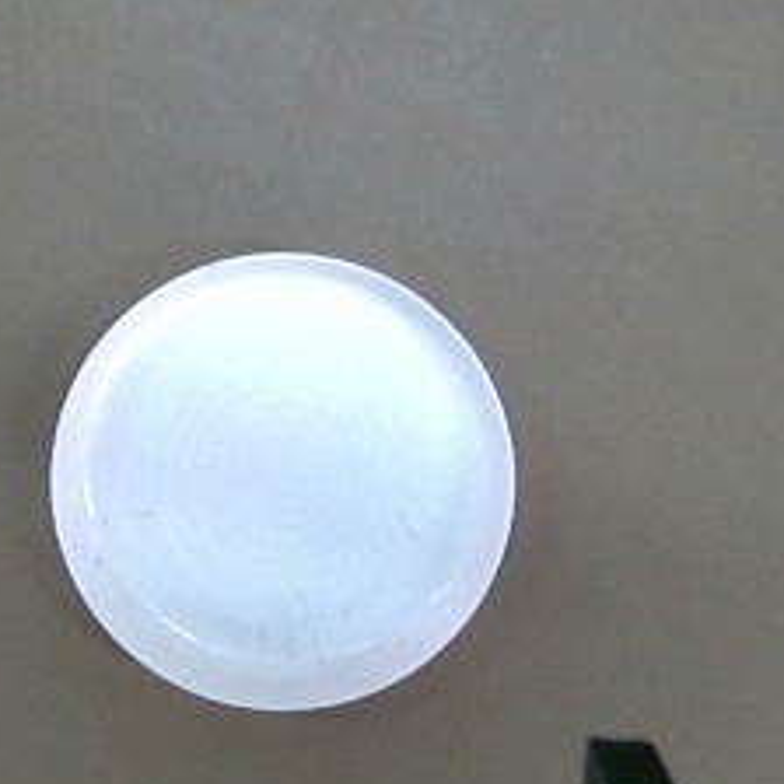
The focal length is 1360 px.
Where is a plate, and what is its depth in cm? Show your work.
Location: (285, 446)
Edges: (54, 481), (512, 481)
Apparent span = 512 - 54 = 458 px
Real span ≈ 18.5 cm
Distance = focal length × real span / apparent span = 1360 × 18.5 / 458 = 54.9 cm
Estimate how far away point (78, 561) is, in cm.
54.9
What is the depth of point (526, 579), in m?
0.561
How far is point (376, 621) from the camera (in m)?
0.555
